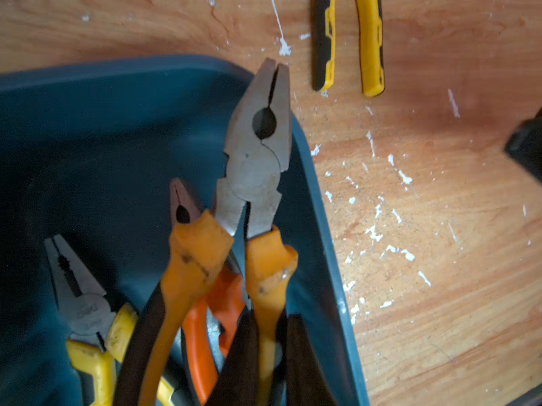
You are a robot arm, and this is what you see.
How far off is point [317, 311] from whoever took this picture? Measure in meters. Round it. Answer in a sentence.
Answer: From the viewpoint of this photo, point [317, 311] is 0.14 meters away.
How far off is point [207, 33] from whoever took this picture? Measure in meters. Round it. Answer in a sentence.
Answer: From the viewpoint of this photo, point [207, 33] is 0.16 meters away.
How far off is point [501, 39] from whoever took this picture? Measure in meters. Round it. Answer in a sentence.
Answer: From the viewpoint of this photo, point [501, 39] is 0.24 meters away.
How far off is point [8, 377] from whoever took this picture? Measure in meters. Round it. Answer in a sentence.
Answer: From the viewpoint of this photo, point [8, 377] is 0.11 meters away.
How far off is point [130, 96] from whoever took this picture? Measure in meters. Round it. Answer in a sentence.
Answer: From the viewpoint of this photo, point [130, 96] is 0.10 meters away.
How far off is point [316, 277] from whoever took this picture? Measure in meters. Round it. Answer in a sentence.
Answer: From the viewpoint of this photo, point [316, 277] is 0.13 meters away.
